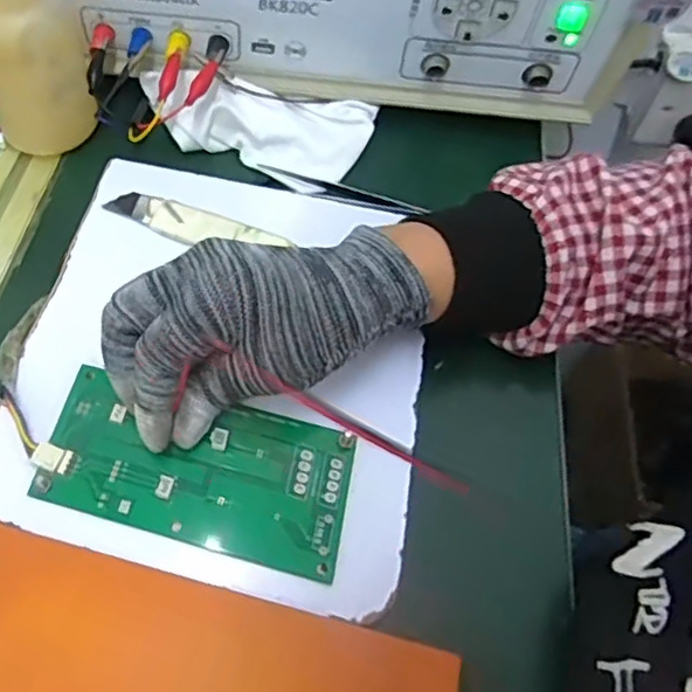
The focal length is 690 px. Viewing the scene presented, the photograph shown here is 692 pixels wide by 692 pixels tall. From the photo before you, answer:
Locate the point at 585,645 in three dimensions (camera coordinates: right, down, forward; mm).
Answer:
(86, 111, 302)

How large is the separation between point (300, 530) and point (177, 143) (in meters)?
0.245

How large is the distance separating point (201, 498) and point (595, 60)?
0.327 m

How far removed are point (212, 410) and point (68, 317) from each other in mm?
99

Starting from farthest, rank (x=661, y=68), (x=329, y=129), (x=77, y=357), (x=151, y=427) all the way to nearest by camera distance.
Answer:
1. (x=661, y=68)
2. (x=329, y=129)
3. (x=77, y=357)
4. (x=151, y=427)

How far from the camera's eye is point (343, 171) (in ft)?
1.379

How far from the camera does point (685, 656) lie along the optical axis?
0.259 metres

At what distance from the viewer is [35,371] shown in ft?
1.048

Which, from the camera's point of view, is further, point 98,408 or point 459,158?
point 459,158

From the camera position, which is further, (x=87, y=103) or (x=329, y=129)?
(x=329, y=129)

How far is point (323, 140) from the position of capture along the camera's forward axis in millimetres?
419

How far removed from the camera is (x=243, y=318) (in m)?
0.275

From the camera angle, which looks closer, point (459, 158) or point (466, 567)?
point (466, 567)

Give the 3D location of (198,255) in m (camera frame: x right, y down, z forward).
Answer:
(-0.063, -0.038, 0.282)

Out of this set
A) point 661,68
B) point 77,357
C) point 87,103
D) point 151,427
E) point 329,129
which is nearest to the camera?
point 151,427

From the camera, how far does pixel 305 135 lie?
1.369 ft

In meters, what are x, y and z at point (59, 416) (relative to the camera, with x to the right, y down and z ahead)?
(-0.135, 0.034, 0.312)

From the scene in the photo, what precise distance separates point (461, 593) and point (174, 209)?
236 millimetres

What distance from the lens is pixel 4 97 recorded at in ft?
1.190

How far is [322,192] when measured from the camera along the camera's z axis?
41.1cm

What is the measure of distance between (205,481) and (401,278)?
0.124 m

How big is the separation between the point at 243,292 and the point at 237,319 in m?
0.011

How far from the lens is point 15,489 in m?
0.294
